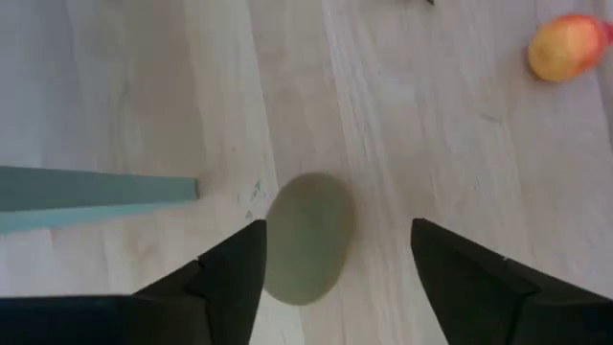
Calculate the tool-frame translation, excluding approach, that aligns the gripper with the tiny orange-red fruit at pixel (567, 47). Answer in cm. right: 11.2 cm, up: 6.3 cm
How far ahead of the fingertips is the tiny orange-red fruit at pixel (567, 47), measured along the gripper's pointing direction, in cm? about 6.2 cm
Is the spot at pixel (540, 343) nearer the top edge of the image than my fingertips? no
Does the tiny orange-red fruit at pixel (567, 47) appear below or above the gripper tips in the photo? above
